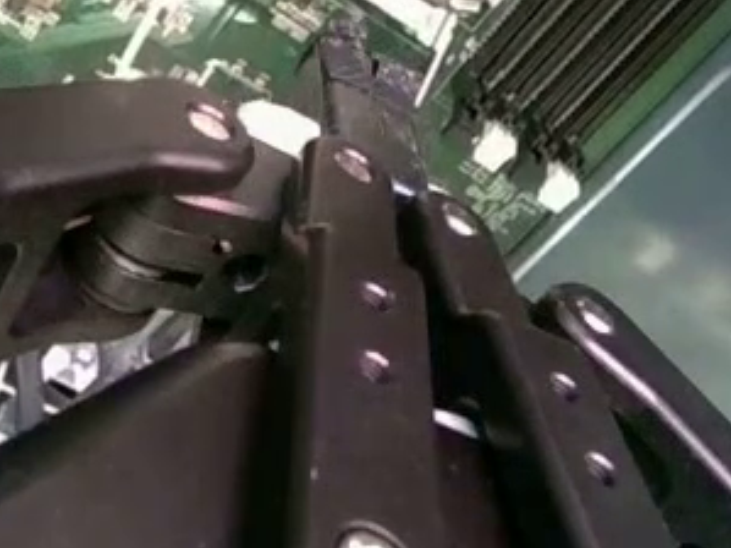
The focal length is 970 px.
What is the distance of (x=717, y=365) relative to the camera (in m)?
0.197

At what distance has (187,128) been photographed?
0.354ft

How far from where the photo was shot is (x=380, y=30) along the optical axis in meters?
0.228

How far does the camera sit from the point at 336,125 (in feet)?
0.449

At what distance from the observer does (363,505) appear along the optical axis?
6.9 centimetres

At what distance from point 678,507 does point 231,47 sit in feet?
0.508

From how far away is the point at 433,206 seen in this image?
129 mm

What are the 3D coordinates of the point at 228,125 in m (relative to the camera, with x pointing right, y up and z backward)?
(-0.016, 0.018, -0.115)

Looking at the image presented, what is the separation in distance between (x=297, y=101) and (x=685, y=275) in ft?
0.342

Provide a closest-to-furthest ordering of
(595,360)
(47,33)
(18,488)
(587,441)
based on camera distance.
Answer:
(18,488)
(587,441)
(595,360)
(47,33)

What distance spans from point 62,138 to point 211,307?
2.9cm

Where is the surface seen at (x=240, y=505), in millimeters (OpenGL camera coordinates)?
(-9, -17, -73)

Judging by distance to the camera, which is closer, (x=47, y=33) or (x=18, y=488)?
(x=18, y=488)

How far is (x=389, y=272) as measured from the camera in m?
0.101

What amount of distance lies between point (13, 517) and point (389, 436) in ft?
0.095

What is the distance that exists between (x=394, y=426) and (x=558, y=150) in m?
0.172

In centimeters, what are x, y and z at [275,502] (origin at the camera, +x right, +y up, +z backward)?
(-0.6, -1.6, -6.9)

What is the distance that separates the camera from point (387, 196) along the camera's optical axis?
0.119 metres

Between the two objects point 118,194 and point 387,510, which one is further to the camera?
point 118,194

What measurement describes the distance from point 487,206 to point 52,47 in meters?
0.119

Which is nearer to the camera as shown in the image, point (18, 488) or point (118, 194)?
point (18, 488)

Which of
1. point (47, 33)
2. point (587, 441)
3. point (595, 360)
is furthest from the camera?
point (47, 33)

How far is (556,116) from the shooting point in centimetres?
23.9
